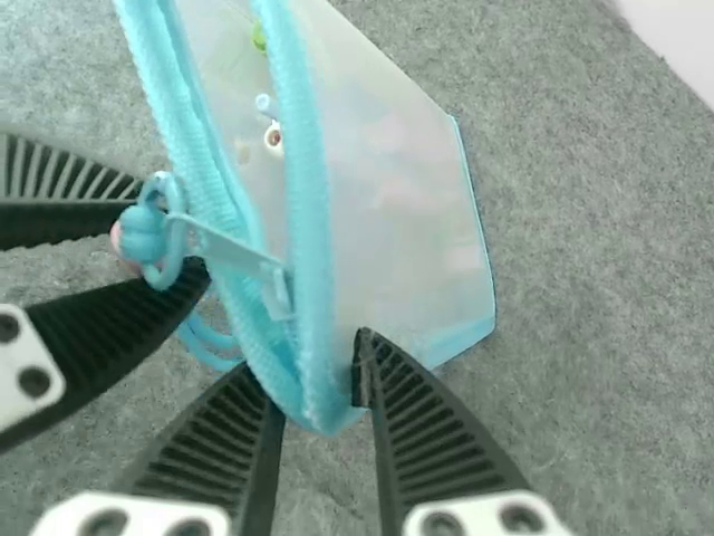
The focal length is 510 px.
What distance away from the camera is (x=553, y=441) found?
27.5 centimetres

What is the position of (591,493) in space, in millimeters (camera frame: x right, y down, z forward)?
(128, 123, 271)

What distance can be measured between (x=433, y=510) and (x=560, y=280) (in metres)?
0.252

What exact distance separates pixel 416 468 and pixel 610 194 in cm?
28.9

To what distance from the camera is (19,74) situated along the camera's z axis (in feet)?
0.892

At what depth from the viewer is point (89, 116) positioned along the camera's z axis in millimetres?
272

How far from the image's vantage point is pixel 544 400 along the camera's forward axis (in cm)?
28.0

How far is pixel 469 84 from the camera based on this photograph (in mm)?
319

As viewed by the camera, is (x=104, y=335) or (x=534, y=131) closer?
(x=104, y=335)

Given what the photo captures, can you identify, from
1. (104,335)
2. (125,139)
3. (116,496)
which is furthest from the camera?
(125,139)

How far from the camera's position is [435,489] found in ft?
0.273

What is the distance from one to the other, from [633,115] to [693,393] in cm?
18.0

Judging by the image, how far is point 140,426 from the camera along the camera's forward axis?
24.0 cm

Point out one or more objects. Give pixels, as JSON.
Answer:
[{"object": "pouch", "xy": [368, 190]}]

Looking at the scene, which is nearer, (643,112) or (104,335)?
(104,335)

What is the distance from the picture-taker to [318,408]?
115mm

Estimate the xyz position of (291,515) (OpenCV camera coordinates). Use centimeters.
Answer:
(-2.9, 12.0, 24.1)

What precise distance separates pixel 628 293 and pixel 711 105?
6.15 inches
